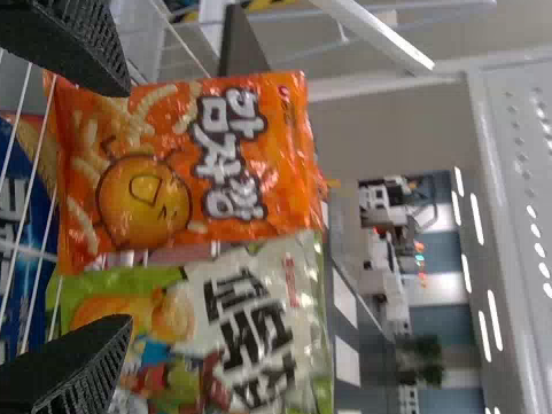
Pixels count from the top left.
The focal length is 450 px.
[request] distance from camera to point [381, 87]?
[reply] 16.9in
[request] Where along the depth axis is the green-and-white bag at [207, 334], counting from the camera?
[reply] 13.1in
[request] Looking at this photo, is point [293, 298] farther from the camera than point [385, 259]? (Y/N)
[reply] N
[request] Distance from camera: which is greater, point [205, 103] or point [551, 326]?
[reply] point [205, 103]
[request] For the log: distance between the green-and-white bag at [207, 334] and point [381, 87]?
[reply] 10.8in
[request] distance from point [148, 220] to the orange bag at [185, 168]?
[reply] 2.1in
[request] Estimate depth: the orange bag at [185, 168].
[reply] 14.9in
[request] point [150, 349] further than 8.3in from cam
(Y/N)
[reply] Y
